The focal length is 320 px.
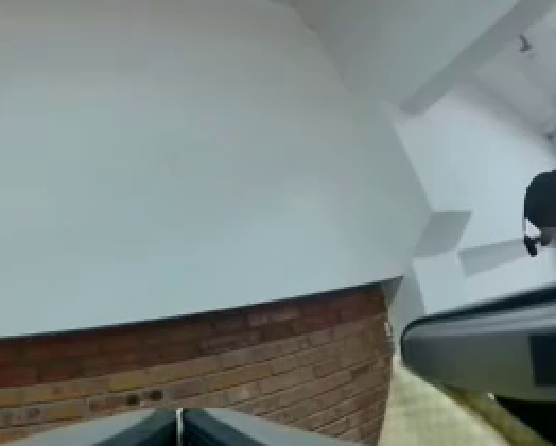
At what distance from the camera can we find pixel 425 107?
1605mm

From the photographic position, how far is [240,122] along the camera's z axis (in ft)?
4.020

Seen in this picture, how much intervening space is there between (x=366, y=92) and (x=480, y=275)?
126.8 centimetres

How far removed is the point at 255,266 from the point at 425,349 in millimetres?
881

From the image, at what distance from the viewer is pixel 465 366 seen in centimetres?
12.9

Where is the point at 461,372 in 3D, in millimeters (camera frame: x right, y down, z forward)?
(83, 62, 130)

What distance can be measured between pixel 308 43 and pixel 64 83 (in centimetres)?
137.1

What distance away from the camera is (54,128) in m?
0.815

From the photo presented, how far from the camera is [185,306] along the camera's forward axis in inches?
33.02

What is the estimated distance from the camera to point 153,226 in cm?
87.5

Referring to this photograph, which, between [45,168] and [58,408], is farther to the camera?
[45,168]

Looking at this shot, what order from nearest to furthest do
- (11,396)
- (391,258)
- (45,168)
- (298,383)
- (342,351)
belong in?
(11,396)
(45,168)
(298,383)
(342,351)
(391,258)

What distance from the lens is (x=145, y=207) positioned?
883mm

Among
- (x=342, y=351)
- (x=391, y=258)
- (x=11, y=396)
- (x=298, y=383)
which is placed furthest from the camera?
(x=391, y=258)

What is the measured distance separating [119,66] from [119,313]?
89.9cm

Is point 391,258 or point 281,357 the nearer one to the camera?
point 281,357

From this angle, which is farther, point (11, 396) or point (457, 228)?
point (457, 228)

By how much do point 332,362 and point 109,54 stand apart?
145.5 centimetres

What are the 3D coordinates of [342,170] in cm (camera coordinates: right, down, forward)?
(28.2, -22.5, 143.5)

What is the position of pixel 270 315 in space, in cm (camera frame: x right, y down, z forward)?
(-1.8, 32.6, 112.1)

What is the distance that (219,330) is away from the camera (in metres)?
0.995

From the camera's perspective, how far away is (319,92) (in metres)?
1.602

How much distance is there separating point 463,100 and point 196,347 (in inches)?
121.43
